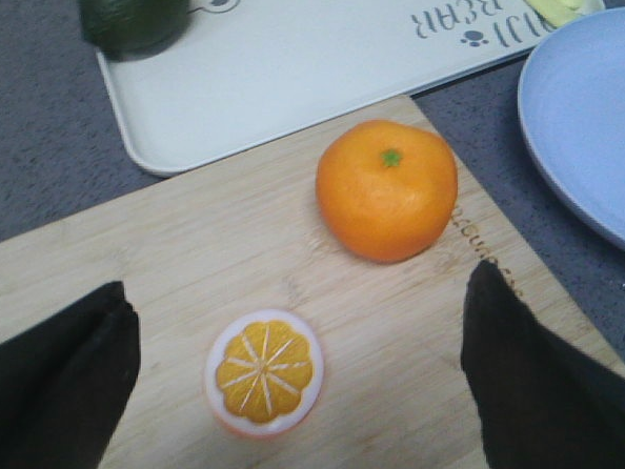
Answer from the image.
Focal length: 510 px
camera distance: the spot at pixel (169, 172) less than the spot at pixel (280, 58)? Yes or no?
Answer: Yes.
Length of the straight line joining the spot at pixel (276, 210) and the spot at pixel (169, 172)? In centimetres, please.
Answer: 7.4 centimetres.
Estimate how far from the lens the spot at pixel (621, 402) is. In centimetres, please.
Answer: 7.0 centimetres.
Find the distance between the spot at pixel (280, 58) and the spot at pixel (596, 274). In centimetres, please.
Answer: 26.2 centimetres.
